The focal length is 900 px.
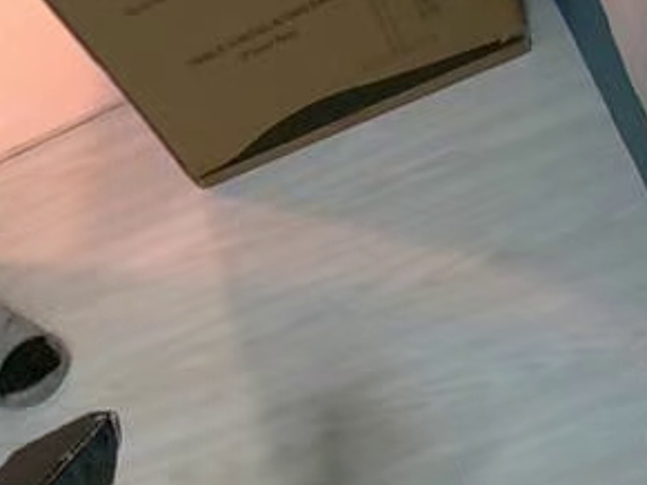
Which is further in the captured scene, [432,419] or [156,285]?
[156,285]

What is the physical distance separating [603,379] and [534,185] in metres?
0.232

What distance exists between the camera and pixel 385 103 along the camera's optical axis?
1018 mm

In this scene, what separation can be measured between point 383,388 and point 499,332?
0.124m

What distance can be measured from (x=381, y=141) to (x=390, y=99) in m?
0.059

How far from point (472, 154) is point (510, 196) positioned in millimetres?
77

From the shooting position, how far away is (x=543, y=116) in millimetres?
981

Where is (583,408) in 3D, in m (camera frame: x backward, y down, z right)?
(-0.782, 0.146, 0.230)

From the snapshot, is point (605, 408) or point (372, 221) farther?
point (372, 221)

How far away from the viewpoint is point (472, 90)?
1.047 metres

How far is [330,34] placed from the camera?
3.050 feet

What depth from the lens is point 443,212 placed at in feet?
3.149

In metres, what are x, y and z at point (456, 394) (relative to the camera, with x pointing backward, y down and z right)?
(-0.838, 0.143, 0.127)

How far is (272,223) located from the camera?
104.9 centimetres

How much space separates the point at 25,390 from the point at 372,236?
0.435m

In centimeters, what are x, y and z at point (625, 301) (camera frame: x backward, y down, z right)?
(-82.2, 5.4, 27.8)

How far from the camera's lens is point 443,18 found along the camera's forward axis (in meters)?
0.937

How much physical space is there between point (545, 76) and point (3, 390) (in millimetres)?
711

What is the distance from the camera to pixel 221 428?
91.3 centimetres

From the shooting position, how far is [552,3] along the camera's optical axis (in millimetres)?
1053
